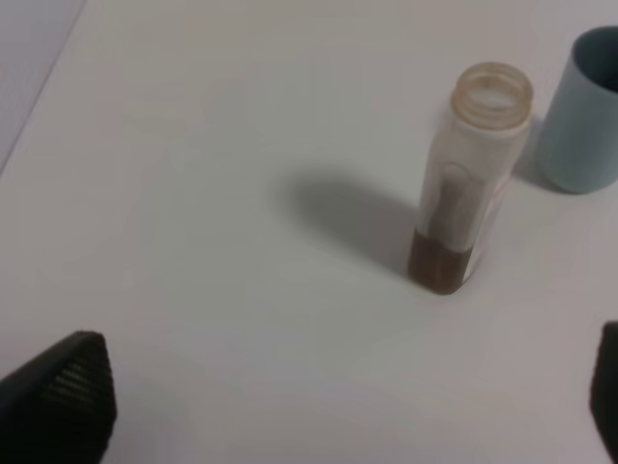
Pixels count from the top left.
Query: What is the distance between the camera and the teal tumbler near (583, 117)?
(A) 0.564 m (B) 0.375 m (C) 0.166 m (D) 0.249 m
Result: B
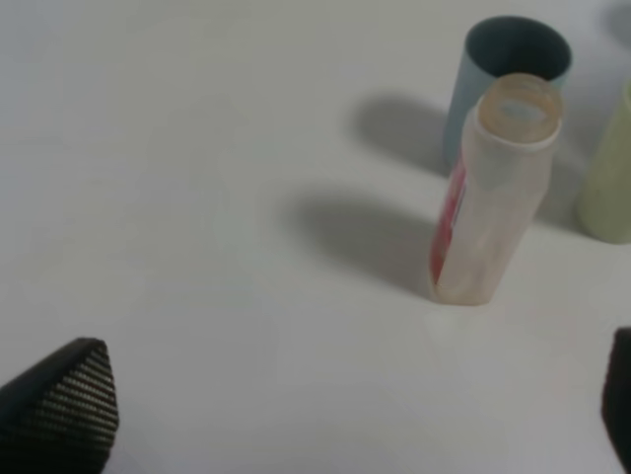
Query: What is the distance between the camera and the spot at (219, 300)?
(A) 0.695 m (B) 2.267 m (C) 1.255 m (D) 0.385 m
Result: D
